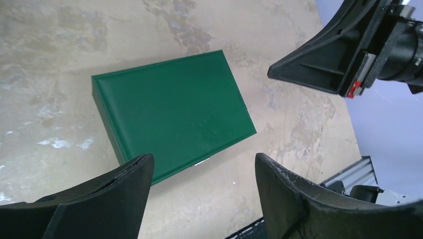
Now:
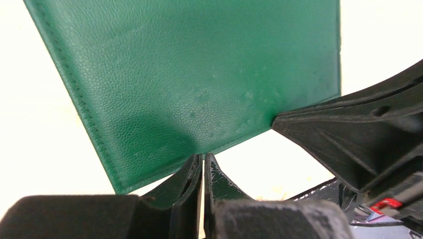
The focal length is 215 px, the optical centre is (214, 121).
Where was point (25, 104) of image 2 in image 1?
[82, 161]
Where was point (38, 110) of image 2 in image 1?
[89, 164]
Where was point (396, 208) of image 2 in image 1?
moved
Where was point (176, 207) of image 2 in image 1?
on the gripper
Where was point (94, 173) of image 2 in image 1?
hidden
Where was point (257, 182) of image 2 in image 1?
[228, 206]
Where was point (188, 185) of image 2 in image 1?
on the gripper
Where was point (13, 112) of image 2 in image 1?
[76, 166]
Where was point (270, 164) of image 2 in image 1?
[234, 191]
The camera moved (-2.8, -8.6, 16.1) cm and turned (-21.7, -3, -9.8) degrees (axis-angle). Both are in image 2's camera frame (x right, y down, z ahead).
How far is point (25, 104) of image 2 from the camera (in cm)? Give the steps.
Same point in image 1: (82, 161)
Lens distortion: small
With the camera's turn undone = (82, 161) rotated by (21.7, 3, 9.8) degrees = (97, 57)
Disparity in x = 97 − 25 = 72 px
Pixels from centre = 97 − 214 = -117 px
Depth = (focal length × move right − pixels from centre × move ahead) / disparity = (215 × (-2.8) − (-117) × 16.1) / 72 = (-602 − (-1883.7)) / 72 = 1281.7 / 72 = 17.8 cm
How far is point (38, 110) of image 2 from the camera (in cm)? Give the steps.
Same point in image 1: (89, 164)
Lens distortion: small
With the camera's turn undone = (89, 164) rotated by (21.7, 3, 9.8) degrees = (104, 61)
Disparity in x = 104 − 38 = 66 px
Pixels from centre = 104 − 214 = -110 px
Depth = (focal length × move right − pixels from centre × move ahead) / disparity = (215 × (-2.8) − (-110) × 16.1) / 66 = (-602 − (-1771)) / 66 = 1169 / 66 = 17.7 cm
